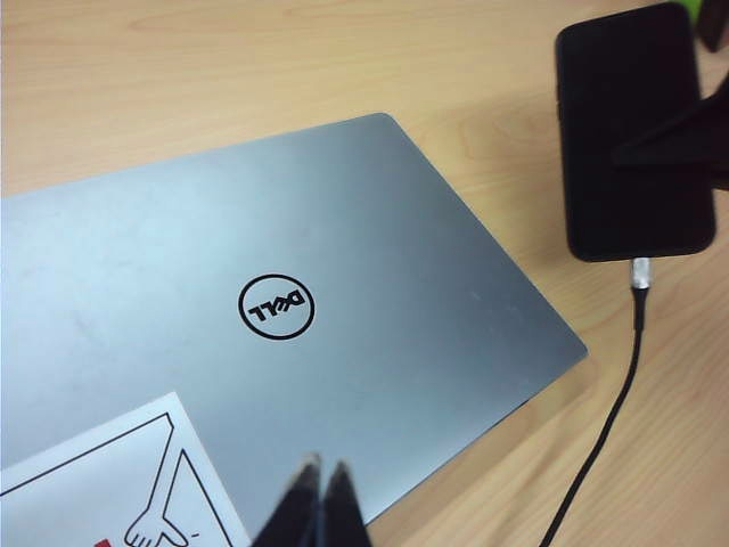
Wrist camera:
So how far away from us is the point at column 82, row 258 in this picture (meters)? Close to 0.256 meters.
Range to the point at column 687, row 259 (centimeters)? I'd estimate 44.3 centimeters.
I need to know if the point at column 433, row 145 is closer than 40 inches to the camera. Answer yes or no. yes
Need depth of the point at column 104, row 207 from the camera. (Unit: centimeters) About 27.5 centimeters.
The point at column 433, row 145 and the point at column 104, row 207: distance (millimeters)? Approximately 253 millimeters.
